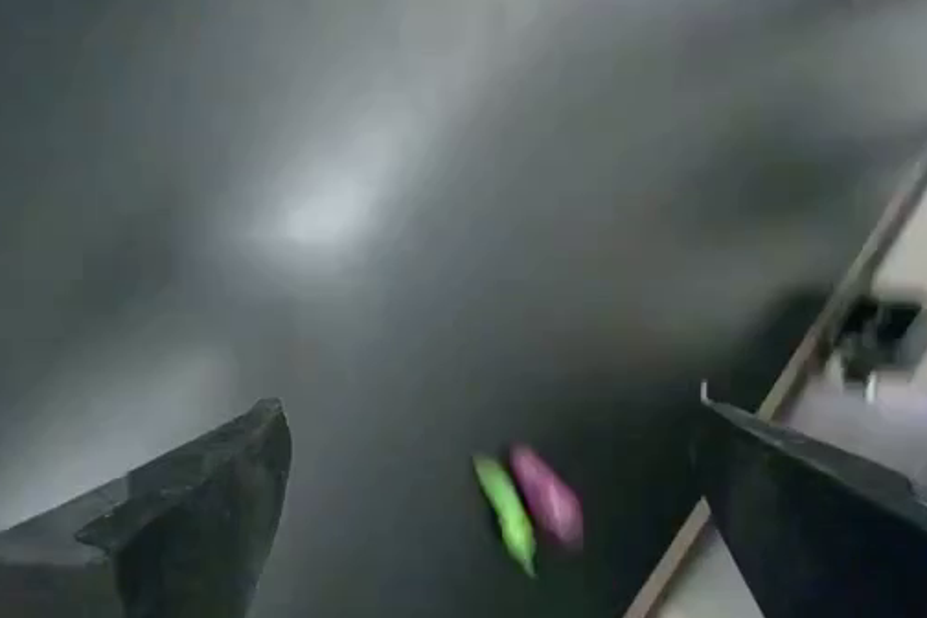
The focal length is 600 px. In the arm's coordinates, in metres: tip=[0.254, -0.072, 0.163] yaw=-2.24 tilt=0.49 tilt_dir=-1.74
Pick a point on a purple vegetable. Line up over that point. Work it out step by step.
Purple vegetable: pixel (552, 501)
Going straight down, the gripper lands at: (299, 324)
Gap right in the image ≈ 0.122 m
Gap up in the image ≈ -0.096 m
Image right, in the arm's axes = (cos(yaw), sin(yaw)) = (cos(-2.24), sin(-2.24)) = (-0.620, -0.784)
Image up, in the arm's axes = (-sin(yaw), cos(yaw)) = (0.784, -0.620)
Move = gap right × image right + gap up × image up = 0.122 × (-0.620, -0.784) + (-0.096) × (0.784, -0.620) = (-0.151, -0.036) m
Goal = tip + move = (0.254, -0.072) + (-0.151, -0.036) = (0.103, -0.108) m
Distance to move = √((-0.151)² + (-0.036)²) = 0.155 m
Lined up already (within 0.02 m)? 0.155 ≥ 0.02, so no
